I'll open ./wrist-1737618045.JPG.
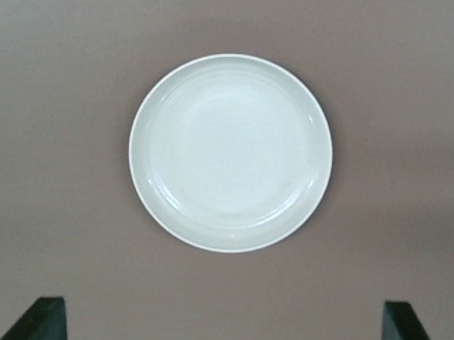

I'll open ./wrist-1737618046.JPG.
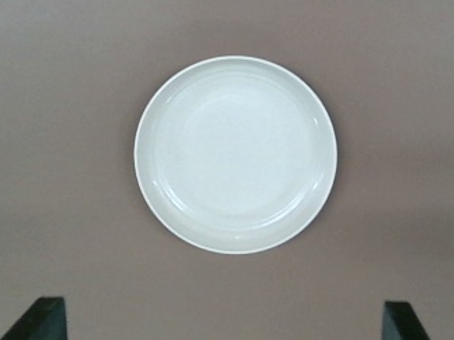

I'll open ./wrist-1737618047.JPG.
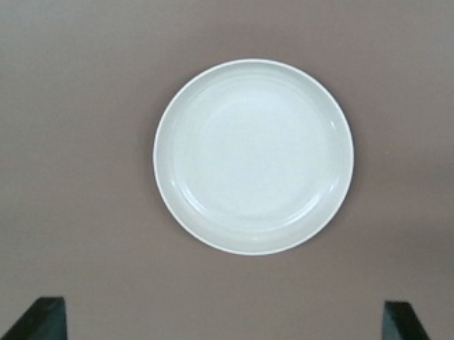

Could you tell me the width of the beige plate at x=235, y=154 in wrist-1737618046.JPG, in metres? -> 0.200 metres.
